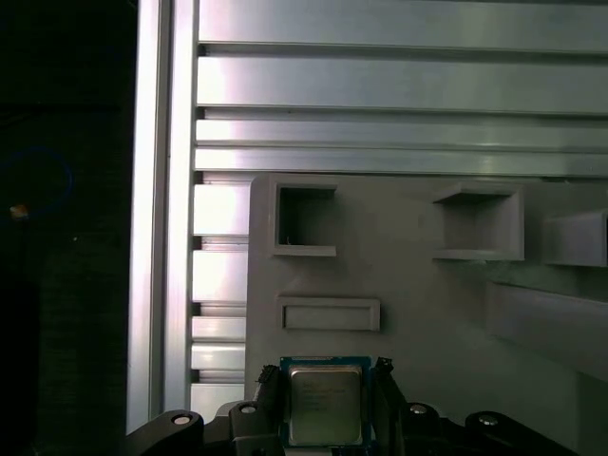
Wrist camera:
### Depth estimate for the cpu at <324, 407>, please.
5.5 inches

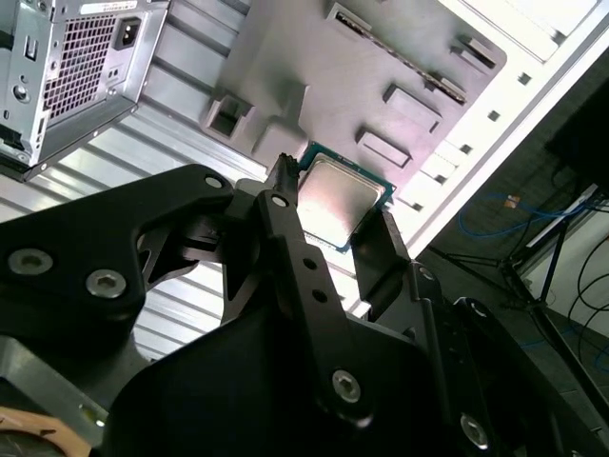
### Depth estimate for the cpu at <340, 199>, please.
5.9 inches

